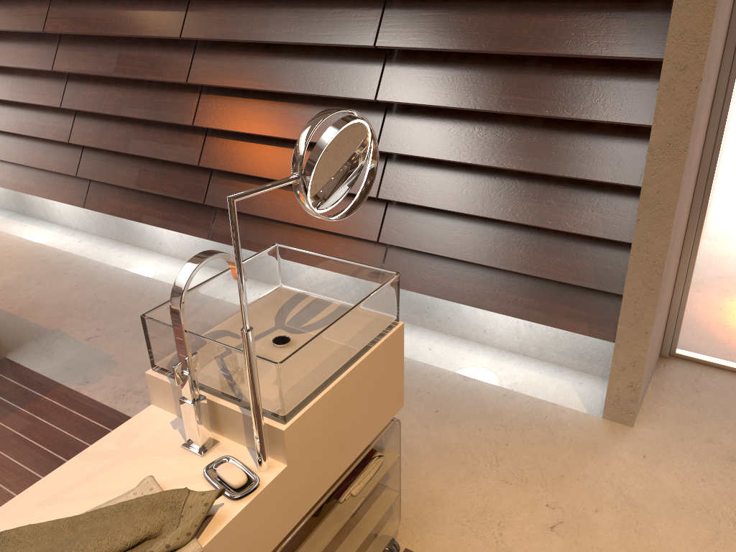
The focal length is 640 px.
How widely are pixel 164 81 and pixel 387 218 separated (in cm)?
125

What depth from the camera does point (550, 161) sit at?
2.12m

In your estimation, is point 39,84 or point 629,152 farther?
point 39,84

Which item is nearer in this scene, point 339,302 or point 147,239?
point 339,302

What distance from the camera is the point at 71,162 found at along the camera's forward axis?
3.59 m

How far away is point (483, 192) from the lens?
232cm

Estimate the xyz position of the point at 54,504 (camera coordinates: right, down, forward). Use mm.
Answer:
(-518, 379, 1054)

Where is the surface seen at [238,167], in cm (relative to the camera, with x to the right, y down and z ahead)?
(-59, -49, 288)

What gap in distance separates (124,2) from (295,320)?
2.28 m

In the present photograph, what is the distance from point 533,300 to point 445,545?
3.31 feet

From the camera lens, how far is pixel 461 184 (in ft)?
7.75

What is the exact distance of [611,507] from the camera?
5.95 feet

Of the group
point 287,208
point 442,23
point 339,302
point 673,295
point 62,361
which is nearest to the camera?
point 339,302

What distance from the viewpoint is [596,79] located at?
1990 mm

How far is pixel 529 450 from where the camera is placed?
204 cm

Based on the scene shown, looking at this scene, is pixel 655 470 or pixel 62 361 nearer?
pixel 655 470

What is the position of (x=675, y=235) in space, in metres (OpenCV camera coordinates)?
(0.95, -0.12, 1.96)

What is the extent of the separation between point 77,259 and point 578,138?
2691mm

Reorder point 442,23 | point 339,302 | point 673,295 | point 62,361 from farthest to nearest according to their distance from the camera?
point 62,361, point 673,295, point 442,23, point 339,302

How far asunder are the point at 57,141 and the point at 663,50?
10.6 ft

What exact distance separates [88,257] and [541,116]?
273 centimetres

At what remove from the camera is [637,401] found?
208 cm

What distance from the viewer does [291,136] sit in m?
2.64
